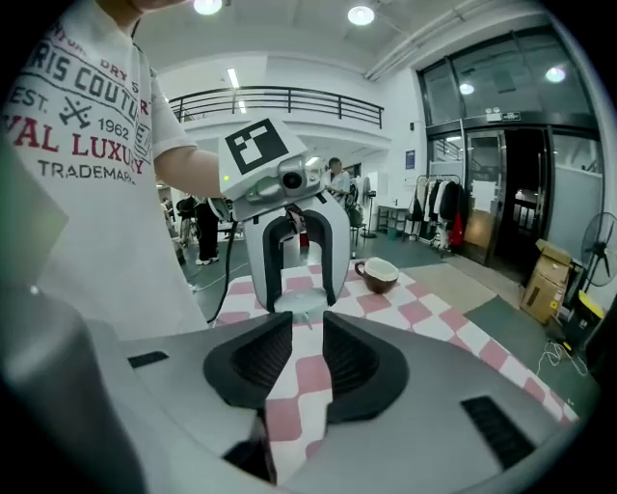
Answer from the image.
The camera's distance to the spot at pixel 362,139 is greater than its distance to the spot at pixel 422,181 by 1.6 feet.
The camera's distance to the spot at pixel 381,177 is greater than its distance to the spot at pixel 324,132 by 2.3 feet.
Along the camera's viewing axis, the spot at pixel 378,198 is 11.9 feet out.
